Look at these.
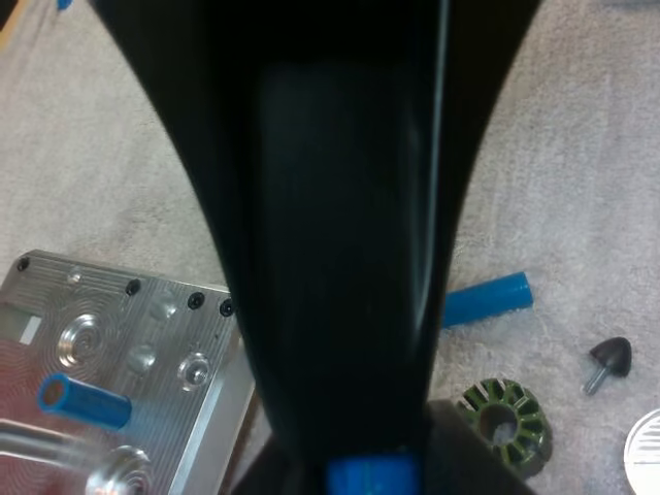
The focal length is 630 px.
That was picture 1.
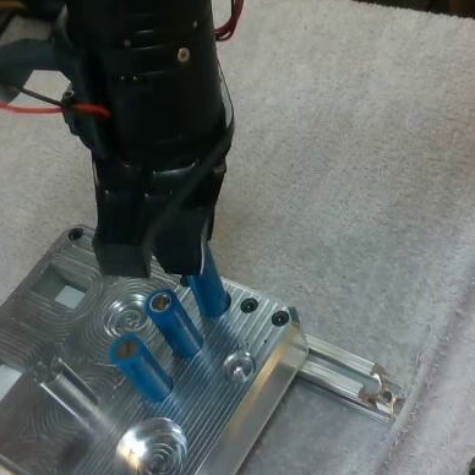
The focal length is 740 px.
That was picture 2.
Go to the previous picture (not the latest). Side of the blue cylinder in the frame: left.
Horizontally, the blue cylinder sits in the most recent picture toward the left.
